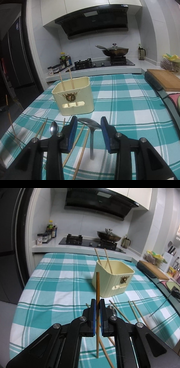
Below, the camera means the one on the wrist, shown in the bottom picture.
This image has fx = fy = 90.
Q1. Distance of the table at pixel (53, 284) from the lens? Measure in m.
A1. Roughly 0.375 meters

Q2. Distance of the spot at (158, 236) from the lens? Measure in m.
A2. Roughly 0.788 meters

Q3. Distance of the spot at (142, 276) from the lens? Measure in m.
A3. Roughly 0.633 meters

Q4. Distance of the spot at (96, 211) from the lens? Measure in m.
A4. Roughly 0.940 meters

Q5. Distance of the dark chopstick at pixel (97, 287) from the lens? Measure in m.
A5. Roughly 0.138 meters

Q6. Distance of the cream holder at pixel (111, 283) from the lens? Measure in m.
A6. Roughly 0.322 meters

